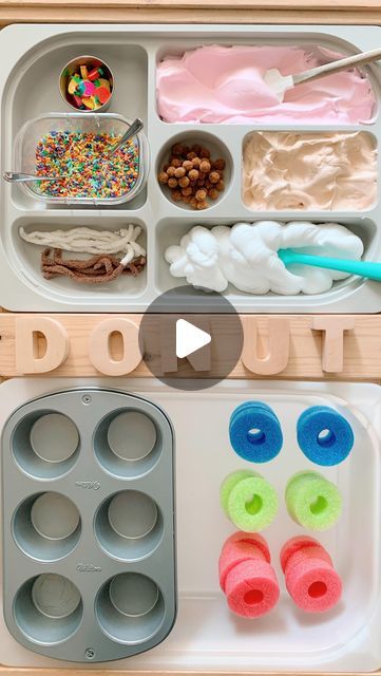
how far away is the sprinkle container near (81, 158) from the camera in this shot
Reply in plain English.
32.4 in, roughly.
Is the square glass container near (75, 126) less than 10 in out from the lens? True or false?
false
Camera-to-point (256, 141) range? Reply in plain English.
Its depth is about 32.5 in.
i need the depth for point (49, 554)
Reply in plain English.
31.8 in.
